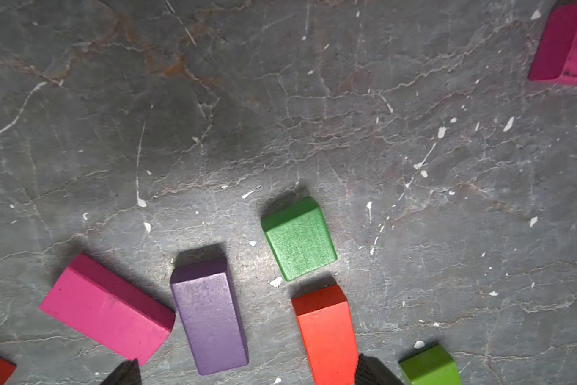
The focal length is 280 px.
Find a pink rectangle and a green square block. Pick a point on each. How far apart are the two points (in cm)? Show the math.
Pink rectangle: at (92, 300), depth ≈ 13.8 cm
Green square block: at (295, 230), depth ≈ 13.6 cm
Gap across the image ≈ 10.3 cm
Depth gap = 13.8 − 13.6 = 0.2 cm
Straight-line distance = √(gap across the image² + depth gap²) = √(10.3² + 0.2²) = 10.3 cm
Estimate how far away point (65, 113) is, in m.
0.122
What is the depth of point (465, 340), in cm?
19.2
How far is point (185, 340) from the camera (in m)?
0.170
